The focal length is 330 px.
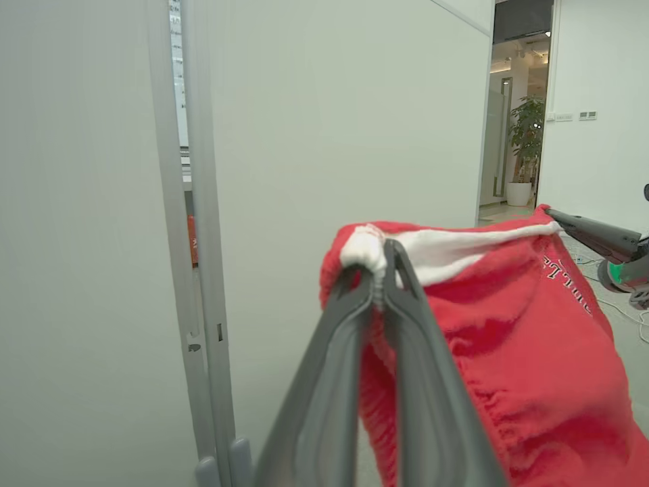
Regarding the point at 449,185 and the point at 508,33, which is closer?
the point at 449,185

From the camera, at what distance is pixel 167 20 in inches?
19.55

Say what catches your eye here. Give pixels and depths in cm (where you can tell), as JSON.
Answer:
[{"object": "garment", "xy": [527, 352]}, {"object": "metal post", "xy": [205, 272], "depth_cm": 60.5}]

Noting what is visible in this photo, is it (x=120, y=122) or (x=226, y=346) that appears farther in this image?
(x=226, y=346)

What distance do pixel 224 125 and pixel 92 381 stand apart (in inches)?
17.55

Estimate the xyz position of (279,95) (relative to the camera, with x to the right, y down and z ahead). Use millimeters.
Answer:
(-84, -282, 627)

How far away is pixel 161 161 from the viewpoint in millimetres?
531

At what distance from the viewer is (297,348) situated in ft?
2.485

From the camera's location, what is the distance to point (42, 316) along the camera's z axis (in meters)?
0.476

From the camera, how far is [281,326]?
2.375 ft

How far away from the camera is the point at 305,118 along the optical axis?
670mm

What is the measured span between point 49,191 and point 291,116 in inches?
15.57

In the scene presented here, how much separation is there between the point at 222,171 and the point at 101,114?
7.12 inches

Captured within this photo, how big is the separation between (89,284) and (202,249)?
6.39 inches

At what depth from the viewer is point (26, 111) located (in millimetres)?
428

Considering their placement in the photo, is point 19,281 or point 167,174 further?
point 167,174

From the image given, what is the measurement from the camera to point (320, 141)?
0.700 meters

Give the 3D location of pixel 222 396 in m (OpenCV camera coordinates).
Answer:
(-0.194, 0.295, 0.667)
